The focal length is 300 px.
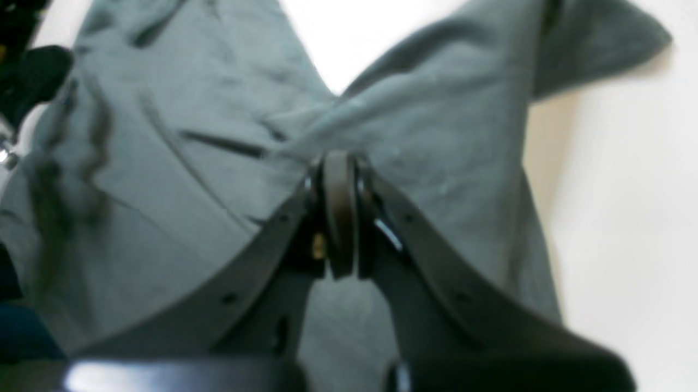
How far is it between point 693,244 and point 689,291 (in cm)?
1.9

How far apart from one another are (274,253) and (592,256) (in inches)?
5.51

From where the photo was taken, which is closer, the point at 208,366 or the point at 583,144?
the point at 208,366

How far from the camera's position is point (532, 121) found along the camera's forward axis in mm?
143

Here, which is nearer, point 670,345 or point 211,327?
point 211,327

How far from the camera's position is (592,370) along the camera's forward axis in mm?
38

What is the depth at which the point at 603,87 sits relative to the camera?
138mm

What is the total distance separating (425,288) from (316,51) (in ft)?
0.594

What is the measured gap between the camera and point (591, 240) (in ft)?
0.434

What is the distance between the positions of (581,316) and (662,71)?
115mm

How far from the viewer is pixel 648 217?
0.412 ft

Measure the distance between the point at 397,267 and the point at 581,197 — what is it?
11.2cm

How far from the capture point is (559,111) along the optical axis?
0.471ft

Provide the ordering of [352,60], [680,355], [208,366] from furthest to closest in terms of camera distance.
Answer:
[352,60], [680,355], [208,366]

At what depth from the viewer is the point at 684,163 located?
124 mm

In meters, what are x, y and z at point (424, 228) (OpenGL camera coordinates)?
(0.019, -0.008, -0.078)

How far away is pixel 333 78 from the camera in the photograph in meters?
0.188

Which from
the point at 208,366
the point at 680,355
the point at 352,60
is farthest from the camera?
the point at 352,60

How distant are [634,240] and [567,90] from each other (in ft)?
0.243

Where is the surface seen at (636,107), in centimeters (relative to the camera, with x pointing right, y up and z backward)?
(12.9, 4.0, -13.3)

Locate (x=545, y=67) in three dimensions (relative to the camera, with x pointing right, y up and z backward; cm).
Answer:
(9.5, 6.2, -14.4)

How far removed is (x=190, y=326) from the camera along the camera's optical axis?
1.92 inches

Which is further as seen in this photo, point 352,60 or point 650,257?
point 352,60
